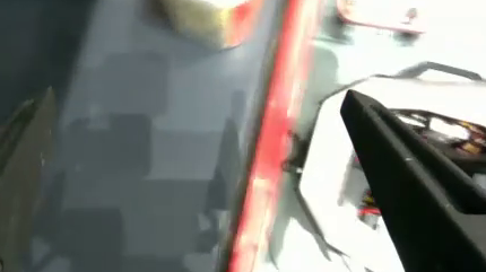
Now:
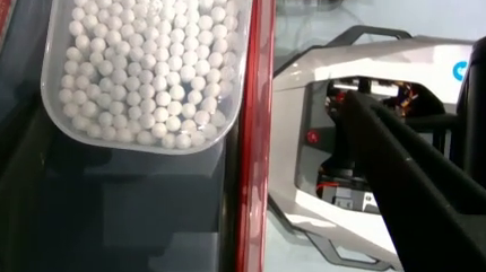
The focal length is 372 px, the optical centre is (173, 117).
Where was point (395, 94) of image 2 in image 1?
[457, 135]
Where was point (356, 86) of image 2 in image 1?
[416, 121]
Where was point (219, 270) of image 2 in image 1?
[244, 148]
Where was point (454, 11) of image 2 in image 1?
out of view
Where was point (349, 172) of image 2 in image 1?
hidden
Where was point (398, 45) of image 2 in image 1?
[467, 86]
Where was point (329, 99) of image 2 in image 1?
hidden
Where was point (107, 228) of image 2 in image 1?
[169, 105]
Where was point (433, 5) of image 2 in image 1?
out of view
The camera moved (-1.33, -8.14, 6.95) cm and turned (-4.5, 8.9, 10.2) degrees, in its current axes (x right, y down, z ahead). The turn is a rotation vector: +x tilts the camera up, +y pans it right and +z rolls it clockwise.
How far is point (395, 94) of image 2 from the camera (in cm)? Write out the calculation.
Same point in image 1: (457, 135)
Lens distortion: small
Corrected for the turn = (457, 135) rotated by (4.5, -8.9, -10.2) degrees = (372, 64)
Disparity in y = 64 - 94 = -30 px
Pixels from centre = 64 - 117 = -53 px
Depth = (focal length * move down - pixels from centre * move ahead) / disparity = (372 * (-8.14) - (-53) * 6.95) / (-30) = (-3028.08 - (-368.35)) / (-30) = -2659.73 / (-30) = 88.7 cm
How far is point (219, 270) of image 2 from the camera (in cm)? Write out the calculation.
Same point in image 1: (244, 148)
Lens distortion: small
Corrected for the turn = (244, 148) rotated by (4.5, -8.9, -10.2) degrees = (187, 111)
Disparity in y = 111 - 270 = -159 px
Pixels from centre = 111 - 117 = -6 px
Depth = (focal length * move down - pixels from centre * move ahead) / disparity = (372 * (-8.14) - (-6) * 6.95) / (-159) = (-3028.08 - (-41.7)) / (-159) = -2986.38 / (-159) = 18.8 cm
